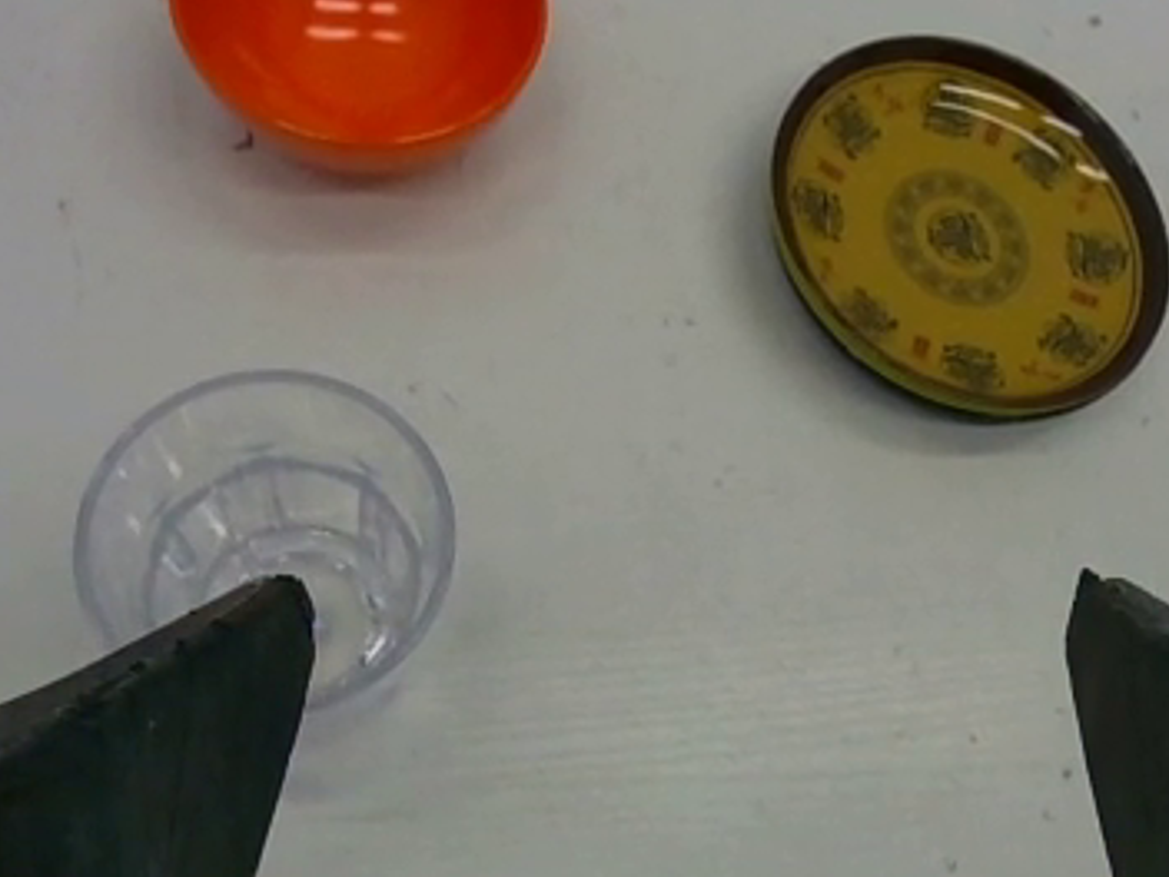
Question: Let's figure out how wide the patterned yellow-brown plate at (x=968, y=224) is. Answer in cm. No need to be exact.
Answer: 15 cm

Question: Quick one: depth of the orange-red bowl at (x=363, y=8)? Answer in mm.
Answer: Estimated at 426 mm.

